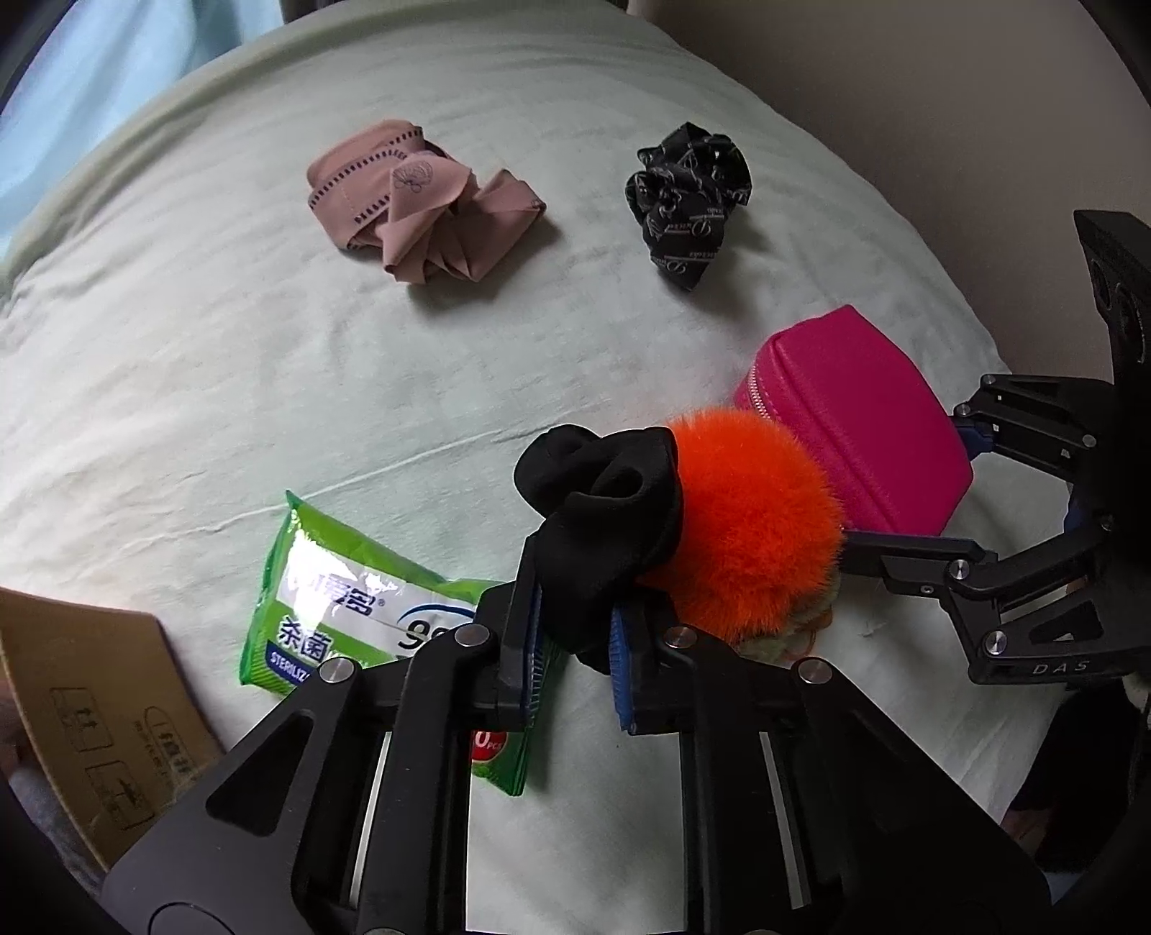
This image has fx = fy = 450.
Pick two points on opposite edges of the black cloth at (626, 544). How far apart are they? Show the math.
Real size: about 3.1 cm
Endpoints: (534, 555), (679, 538)
Apparent size = sqrt((679 - 534)^2 + (555 - 538)^2) = 146 px
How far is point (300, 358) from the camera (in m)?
0.150
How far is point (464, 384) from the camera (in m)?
0.155
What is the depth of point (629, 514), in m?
0.086
